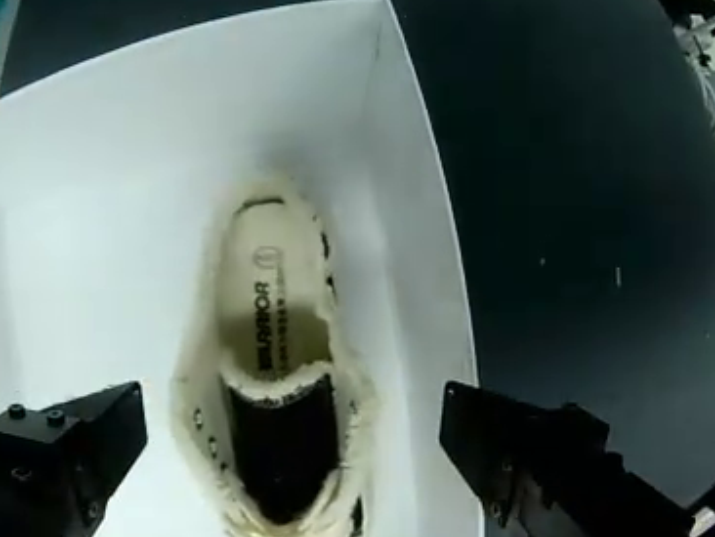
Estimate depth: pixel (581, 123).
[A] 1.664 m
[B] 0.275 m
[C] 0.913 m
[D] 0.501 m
B
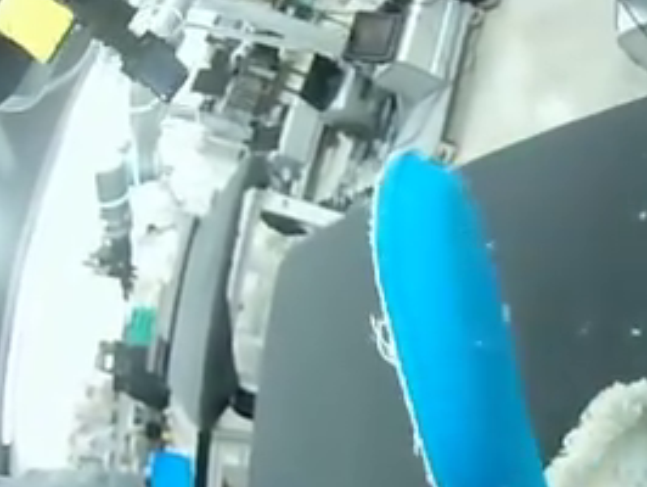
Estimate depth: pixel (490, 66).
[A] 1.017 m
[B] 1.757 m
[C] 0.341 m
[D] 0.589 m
B
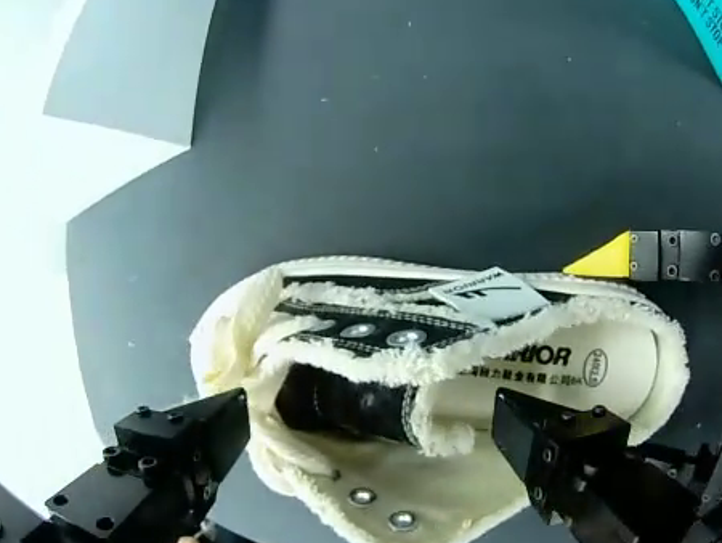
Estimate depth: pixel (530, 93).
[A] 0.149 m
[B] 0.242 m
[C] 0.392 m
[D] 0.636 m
A
